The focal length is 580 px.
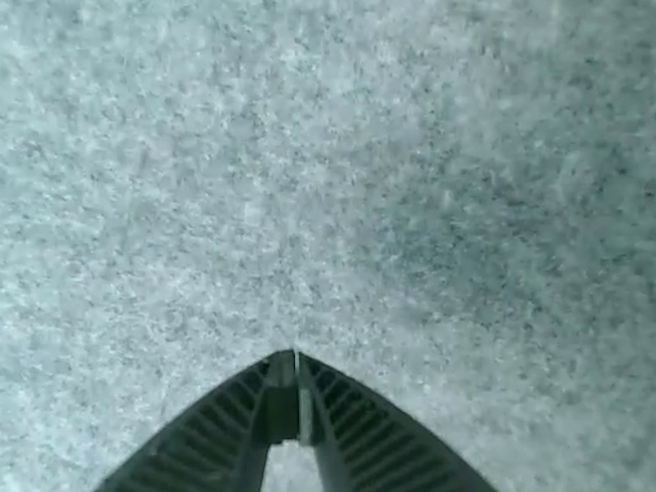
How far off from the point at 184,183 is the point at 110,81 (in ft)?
0.112

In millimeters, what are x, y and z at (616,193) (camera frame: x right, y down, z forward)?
(79, -14, 159)

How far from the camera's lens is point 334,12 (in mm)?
158

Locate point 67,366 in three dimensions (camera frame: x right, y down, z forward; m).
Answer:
(-0.081, 0.038, 0.181)

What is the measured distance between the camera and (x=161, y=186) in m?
0.170

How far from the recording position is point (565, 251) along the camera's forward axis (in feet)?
0.535

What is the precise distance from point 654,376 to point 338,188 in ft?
0.348

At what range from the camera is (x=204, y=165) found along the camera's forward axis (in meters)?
0.168

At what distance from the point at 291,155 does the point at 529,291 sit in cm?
7.8

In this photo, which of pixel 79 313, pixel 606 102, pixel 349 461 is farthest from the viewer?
pixel 79 313

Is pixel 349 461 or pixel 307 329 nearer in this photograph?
pixel 349 461

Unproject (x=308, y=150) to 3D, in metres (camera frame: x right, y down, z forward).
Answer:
(-0.005, -0.027, 0.164)

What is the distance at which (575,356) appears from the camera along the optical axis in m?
0.168

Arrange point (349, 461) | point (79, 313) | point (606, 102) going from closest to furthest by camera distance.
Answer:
point (349, 461) < point (606, 102) < point (79, 313)

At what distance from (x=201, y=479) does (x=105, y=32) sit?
0.128m

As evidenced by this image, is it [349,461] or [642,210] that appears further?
[642,210]

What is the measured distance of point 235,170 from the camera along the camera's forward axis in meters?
0.167

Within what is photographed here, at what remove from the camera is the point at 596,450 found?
17.2 centimetres

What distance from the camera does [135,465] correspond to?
92 mm

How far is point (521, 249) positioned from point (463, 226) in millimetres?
18

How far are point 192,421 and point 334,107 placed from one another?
94mm

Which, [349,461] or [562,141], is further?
[562,141]

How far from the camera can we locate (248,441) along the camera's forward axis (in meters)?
0.099
